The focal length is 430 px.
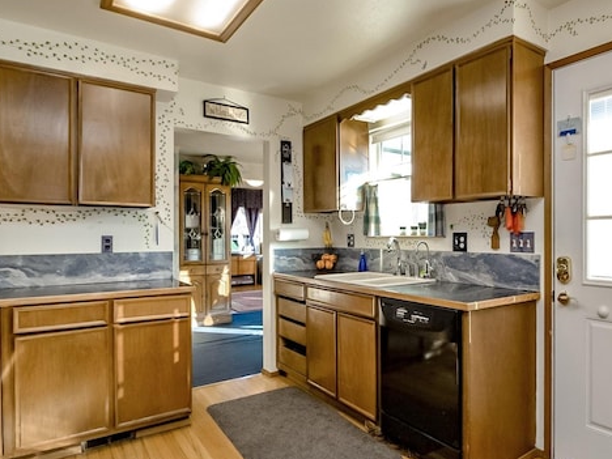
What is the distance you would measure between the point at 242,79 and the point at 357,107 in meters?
0.94

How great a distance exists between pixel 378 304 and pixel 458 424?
78 cm

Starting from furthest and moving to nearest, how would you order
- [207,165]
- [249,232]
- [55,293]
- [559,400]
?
[249,232] > [207,165] > [55,293] > [559,400]

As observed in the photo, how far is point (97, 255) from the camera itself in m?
3.08

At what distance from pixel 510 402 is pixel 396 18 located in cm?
220

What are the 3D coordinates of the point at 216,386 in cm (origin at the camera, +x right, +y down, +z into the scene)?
(-71, 127, 357)

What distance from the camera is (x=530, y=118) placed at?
2.17m

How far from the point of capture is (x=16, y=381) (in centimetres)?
242

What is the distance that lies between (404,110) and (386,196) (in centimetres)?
69

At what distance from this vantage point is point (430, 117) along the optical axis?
8.37ft

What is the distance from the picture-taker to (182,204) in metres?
6.04

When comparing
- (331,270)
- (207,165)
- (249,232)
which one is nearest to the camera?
(331,270)

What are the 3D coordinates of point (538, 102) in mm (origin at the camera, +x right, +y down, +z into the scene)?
(1258, -687, 2210)

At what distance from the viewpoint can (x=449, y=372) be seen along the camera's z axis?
6.77 feet

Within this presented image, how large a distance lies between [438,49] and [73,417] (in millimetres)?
2989

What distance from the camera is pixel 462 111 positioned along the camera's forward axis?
2.34 m

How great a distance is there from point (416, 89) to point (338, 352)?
1.80m

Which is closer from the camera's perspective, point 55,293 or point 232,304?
point 55,293

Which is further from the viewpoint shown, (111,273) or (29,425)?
(111,273)

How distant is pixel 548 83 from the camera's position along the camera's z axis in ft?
7.27

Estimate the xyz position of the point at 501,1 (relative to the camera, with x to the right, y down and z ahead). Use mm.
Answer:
(1019, -1184, 2138)

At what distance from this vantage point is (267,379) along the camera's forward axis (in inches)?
145

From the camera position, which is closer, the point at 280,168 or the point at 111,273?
the point at 111,273
